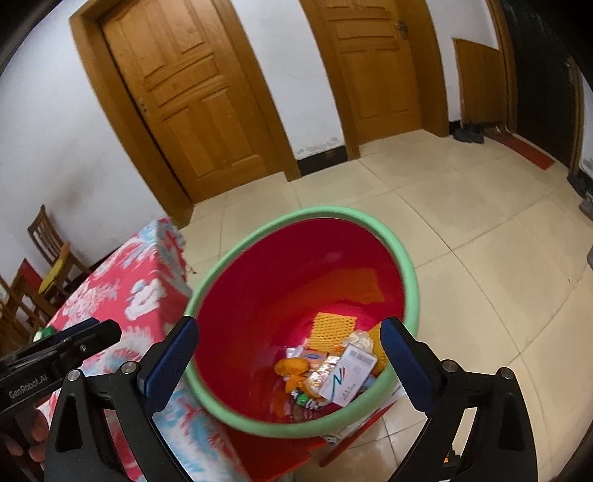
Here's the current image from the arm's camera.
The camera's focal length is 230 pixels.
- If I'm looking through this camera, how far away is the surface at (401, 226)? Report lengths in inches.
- About 36.6 inches
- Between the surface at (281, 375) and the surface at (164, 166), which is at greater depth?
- The surface at (164, 166)
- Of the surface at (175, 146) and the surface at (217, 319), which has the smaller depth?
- The surface at (217, 319)
